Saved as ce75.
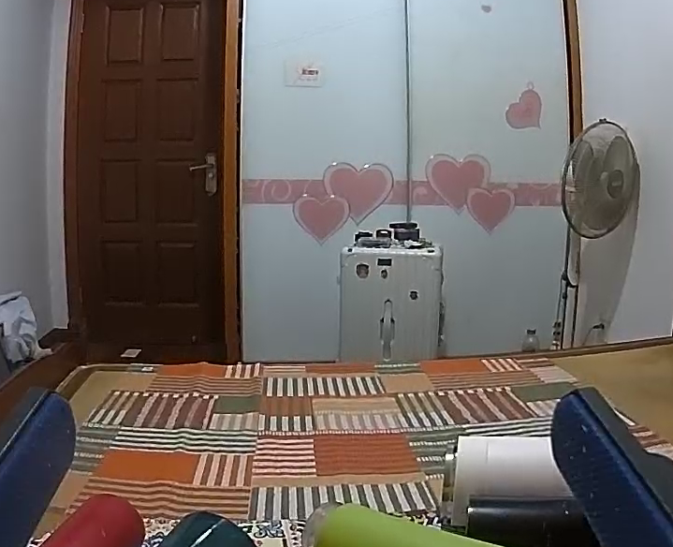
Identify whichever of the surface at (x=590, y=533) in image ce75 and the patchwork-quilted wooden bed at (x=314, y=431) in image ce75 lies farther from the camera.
patchwork-quilted wooden bed at (x=314, y=431) in image ce75
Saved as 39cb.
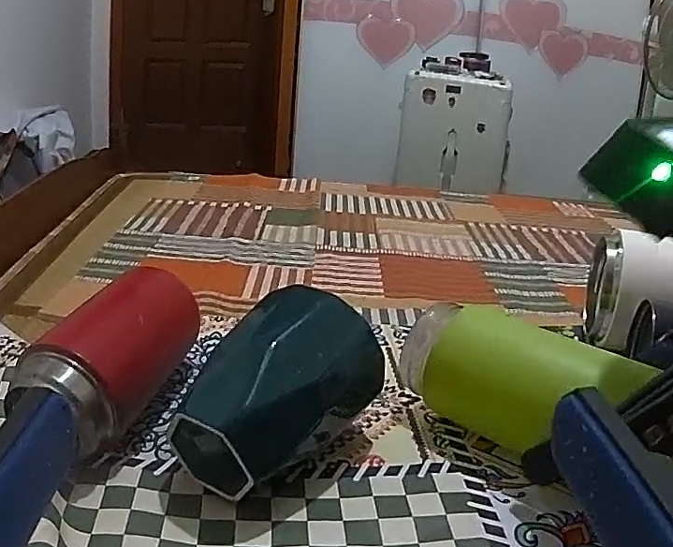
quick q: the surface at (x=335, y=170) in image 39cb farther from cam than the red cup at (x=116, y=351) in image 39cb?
Yes.
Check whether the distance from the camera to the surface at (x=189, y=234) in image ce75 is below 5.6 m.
Yes.
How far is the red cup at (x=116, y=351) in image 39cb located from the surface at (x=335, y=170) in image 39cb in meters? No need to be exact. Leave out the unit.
2.1
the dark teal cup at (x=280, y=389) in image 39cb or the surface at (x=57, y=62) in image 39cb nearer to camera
dark teal cup at (x=280, y=389) in image 39cb
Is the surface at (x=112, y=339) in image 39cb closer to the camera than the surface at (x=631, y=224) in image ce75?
Yes.
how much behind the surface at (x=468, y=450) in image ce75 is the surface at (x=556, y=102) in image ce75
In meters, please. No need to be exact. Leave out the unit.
1.9
